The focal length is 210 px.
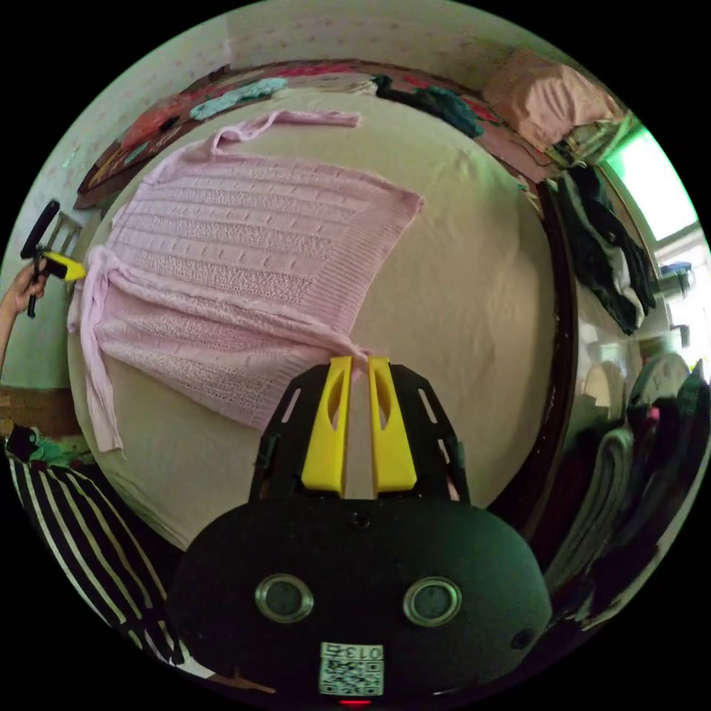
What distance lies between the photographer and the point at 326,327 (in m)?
0.194

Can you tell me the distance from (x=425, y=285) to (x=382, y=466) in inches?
8.02

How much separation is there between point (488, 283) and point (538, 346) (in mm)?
119

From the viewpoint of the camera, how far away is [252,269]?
7.69 inches

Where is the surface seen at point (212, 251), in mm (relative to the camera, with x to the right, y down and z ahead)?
(-172, -130, 193)

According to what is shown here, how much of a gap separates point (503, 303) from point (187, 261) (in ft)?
1.331

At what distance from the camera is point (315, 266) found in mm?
202

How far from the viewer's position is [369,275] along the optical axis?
207 mm

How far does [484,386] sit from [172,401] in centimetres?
36.3

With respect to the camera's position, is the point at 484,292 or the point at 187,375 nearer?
the point at 187,375

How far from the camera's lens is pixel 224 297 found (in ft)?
0.617

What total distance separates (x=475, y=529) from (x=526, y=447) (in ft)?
0.917

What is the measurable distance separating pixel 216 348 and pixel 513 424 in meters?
0.361

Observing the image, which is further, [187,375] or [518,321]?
[518,321]

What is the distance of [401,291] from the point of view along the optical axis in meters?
0.211

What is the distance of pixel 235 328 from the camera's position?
0.189 m

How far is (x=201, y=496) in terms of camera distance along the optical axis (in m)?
0.175

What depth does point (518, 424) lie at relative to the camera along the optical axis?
0.216m

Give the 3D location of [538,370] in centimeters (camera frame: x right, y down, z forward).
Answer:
(25.5, 1.4, 22.4)

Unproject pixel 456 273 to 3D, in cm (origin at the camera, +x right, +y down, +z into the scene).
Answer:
(12.0, -10.4, 22.0)
